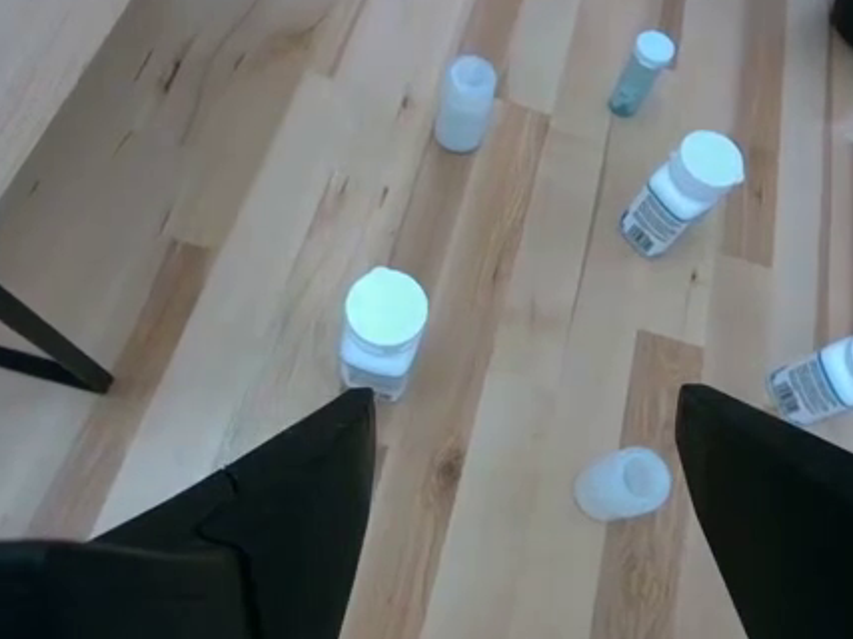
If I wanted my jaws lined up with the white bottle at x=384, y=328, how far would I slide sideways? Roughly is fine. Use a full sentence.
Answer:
The lateral shift required before the jaws line up with the white bottle at x=384, y=328 is 5 centimeters left.
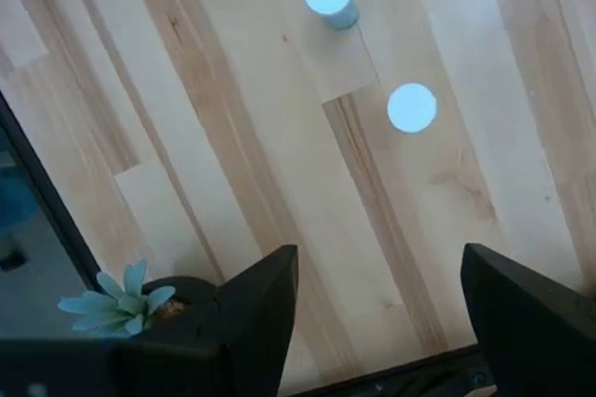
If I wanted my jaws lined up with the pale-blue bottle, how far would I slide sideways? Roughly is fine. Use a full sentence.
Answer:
The lateral shift required before the jaws line up with the pale-blue bottle is 2 centimeters right.
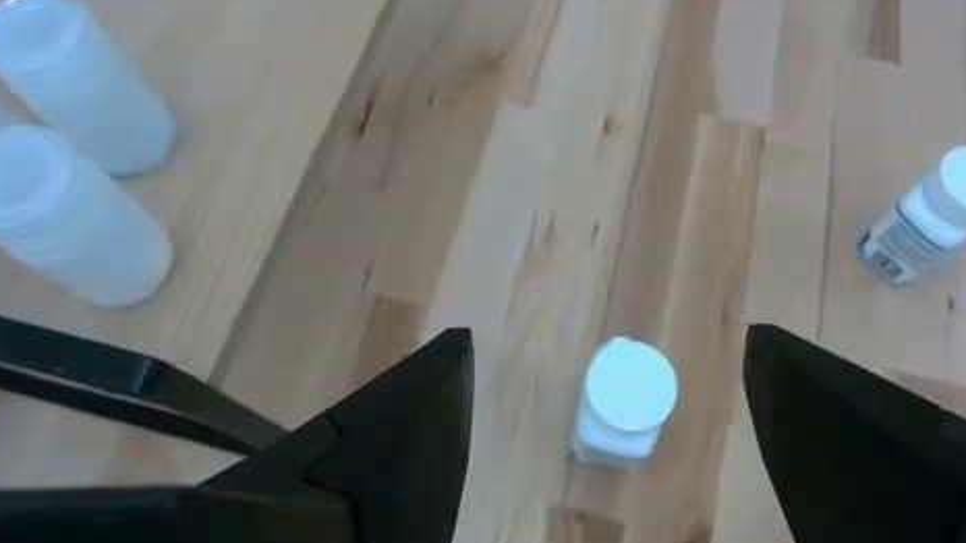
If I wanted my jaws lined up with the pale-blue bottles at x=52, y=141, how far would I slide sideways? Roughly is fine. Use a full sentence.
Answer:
The lateral shift required before the jaws line up with the pale-blue bottles at x=52, y=141 is 15 centimeters left.
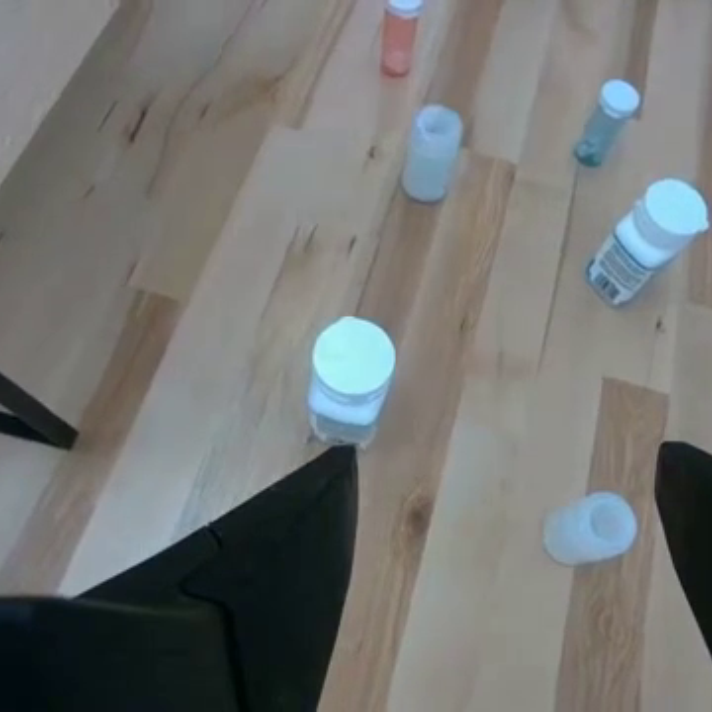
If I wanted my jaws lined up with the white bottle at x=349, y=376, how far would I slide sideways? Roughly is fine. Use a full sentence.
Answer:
The lateral shift required before the jaws line up with the white bottle at x=349, y=376 is 6 centimeters left.
